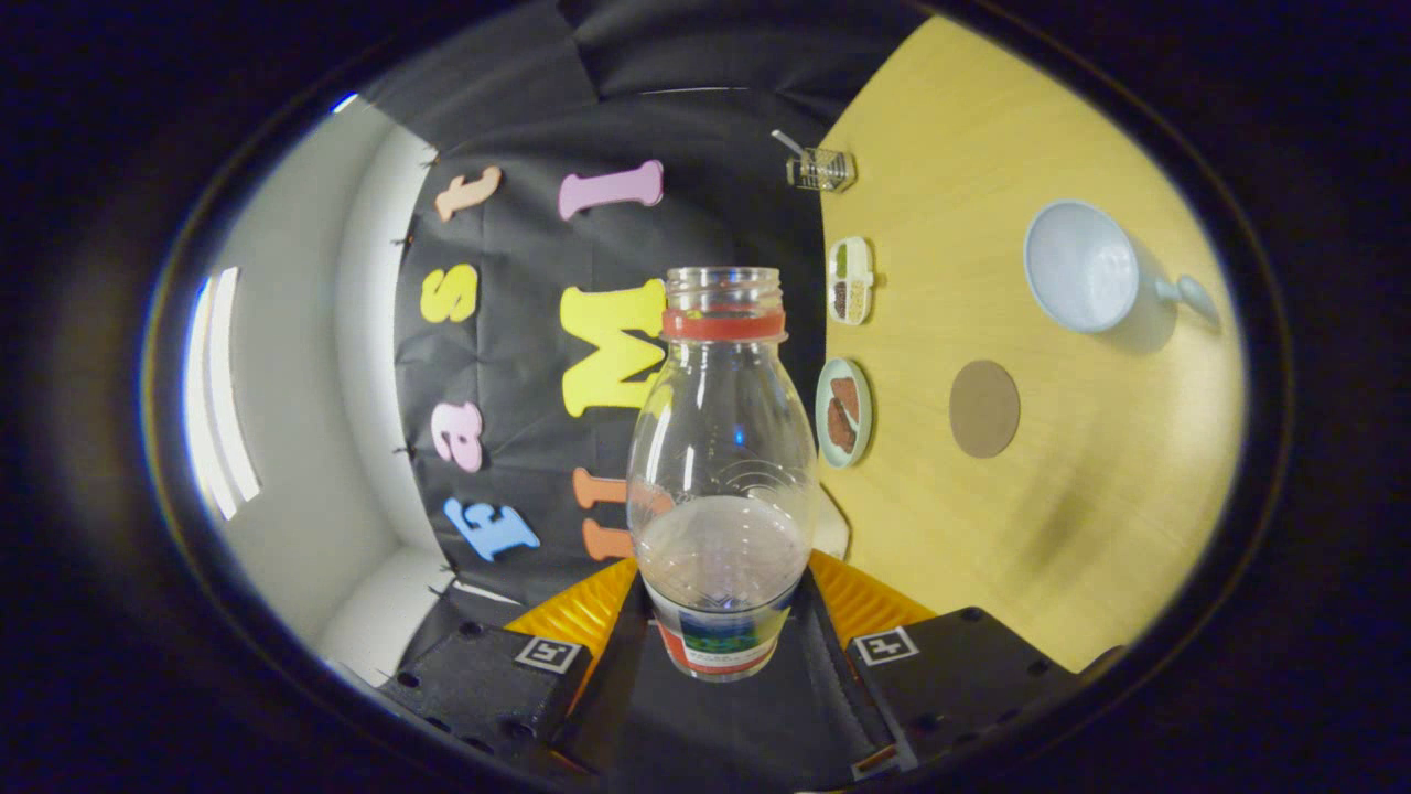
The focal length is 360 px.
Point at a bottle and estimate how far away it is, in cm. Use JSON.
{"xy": [722, 489], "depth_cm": 9.0}
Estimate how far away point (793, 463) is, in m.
0.10
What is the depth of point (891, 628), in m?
0.07
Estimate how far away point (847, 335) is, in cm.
63.7
